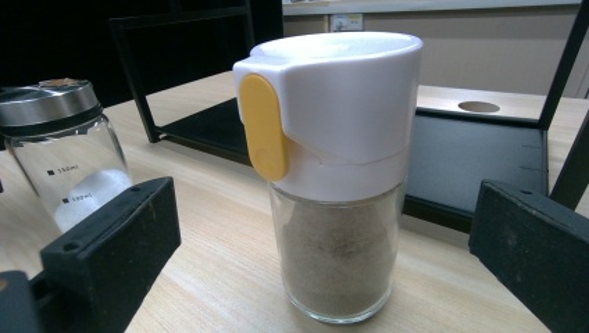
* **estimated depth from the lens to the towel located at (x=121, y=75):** not in frame
